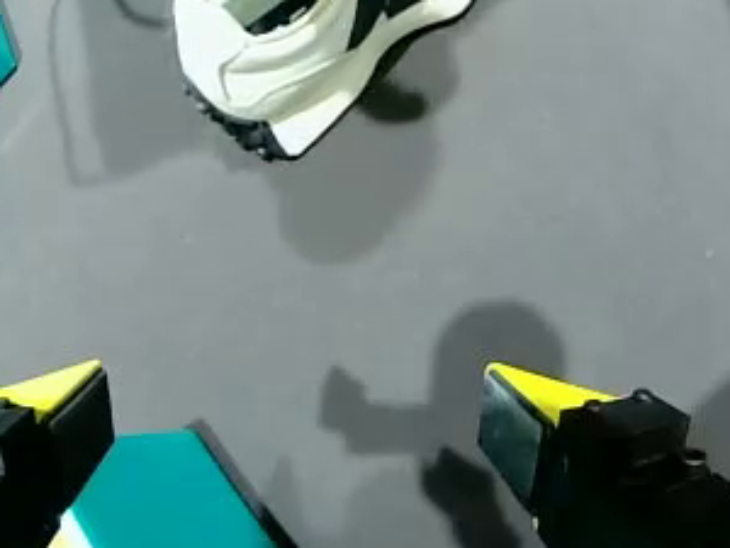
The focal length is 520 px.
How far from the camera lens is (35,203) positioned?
1.174 feet

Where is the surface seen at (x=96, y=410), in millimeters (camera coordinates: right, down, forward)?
(-55, 30, 95)

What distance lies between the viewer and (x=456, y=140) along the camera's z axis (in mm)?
313

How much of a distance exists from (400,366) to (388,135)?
0.144 m

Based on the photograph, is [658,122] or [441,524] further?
[658,122]

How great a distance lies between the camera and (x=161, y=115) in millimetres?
354

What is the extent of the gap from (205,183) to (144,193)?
0.162ft

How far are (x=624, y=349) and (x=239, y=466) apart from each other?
23.2 cm

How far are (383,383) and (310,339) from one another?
0.050 m

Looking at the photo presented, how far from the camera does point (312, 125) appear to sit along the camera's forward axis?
31.6 cm

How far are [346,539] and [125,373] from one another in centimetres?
17.6

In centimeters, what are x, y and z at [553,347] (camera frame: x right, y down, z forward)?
(10.6, 4.4, 27.7)

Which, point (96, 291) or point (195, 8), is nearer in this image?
point (195, 8)

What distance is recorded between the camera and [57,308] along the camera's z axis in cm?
33.3

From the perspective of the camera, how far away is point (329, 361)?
296 millimetres

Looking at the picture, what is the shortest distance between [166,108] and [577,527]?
0.376 m

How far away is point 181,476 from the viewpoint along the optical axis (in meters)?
0.250

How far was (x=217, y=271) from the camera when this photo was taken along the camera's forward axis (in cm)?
31.9

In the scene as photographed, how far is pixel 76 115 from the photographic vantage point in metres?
0.371

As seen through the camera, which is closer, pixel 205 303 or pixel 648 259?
pixel 648 259

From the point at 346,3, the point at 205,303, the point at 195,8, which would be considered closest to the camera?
the point at 195,8

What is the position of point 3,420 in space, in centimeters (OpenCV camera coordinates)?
(-5.4, 2.5, 6.3)

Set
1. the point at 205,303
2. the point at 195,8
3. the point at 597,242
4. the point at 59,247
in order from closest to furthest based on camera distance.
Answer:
the point at 195,8 < the point at 597,242 < the point at 205,303 < the point at 59,247
